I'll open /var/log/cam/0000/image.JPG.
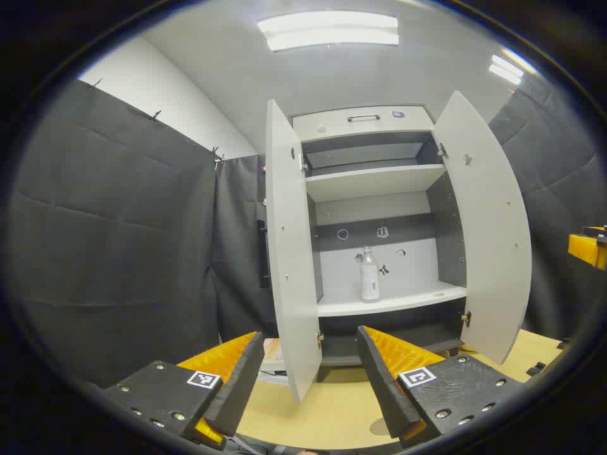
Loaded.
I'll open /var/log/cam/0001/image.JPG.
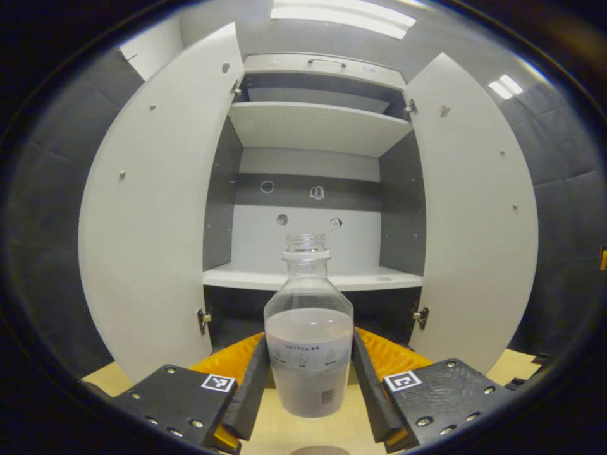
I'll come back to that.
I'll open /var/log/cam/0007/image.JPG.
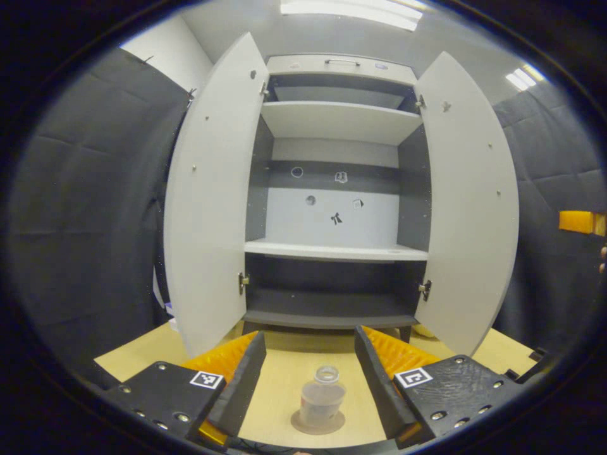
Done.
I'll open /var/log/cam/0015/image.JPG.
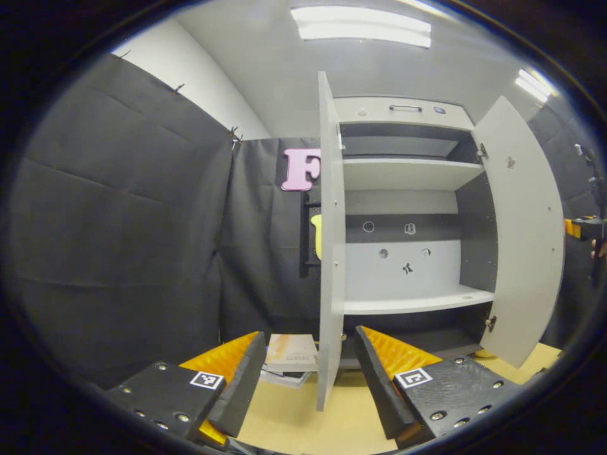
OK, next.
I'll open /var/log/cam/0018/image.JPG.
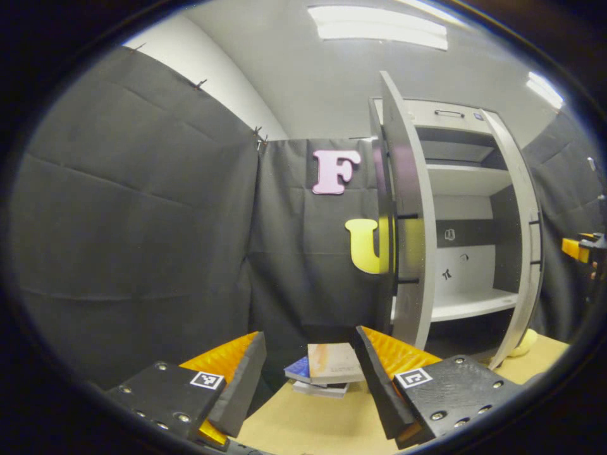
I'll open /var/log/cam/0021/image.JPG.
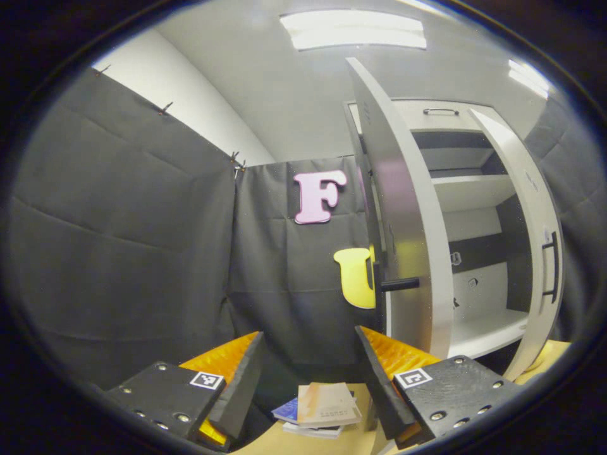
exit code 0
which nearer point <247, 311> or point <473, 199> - Point <473, 199>
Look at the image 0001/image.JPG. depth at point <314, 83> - 487 mm
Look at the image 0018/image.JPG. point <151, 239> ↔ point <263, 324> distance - 764 mm
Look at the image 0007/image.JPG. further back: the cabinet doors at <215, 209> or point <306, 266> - Point <306, 266>
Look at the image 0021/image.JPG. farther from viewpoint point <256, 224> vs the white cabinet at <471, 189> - Point <256, 224>
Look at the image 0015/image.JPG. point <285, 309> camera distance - 1007 mm
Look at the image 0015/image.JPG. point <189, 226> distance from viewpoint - 897 mm
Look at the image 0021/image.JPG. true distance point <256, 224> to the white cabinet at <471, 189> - 965 mm
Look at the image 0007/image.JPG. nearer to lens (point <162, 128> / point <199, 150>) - Point <199, 150>
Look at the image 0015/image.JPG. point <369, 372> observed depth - 86 mm
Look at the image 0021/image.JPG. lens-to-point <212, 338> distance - 687 mm
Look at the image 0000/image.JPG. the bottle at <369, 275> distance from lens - 623 mm
